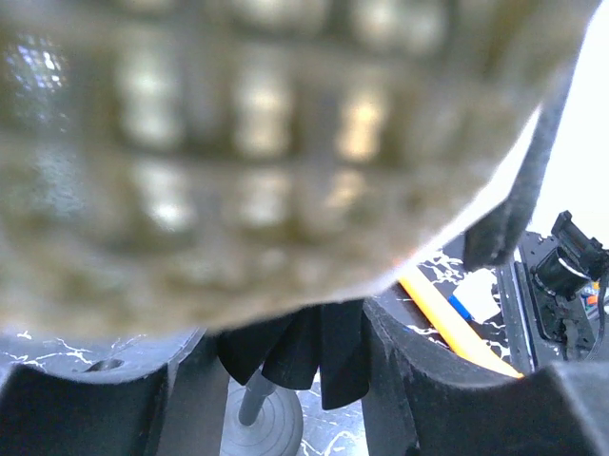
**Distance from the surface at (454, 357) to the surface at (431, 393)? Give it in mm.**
9 mm

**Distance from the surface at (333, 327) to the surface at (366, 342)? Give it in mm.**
11 mm

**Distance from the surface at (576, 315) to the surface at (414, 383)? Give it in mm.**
546 mm

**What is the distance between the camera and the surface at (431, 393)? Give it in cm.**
6.7 cm

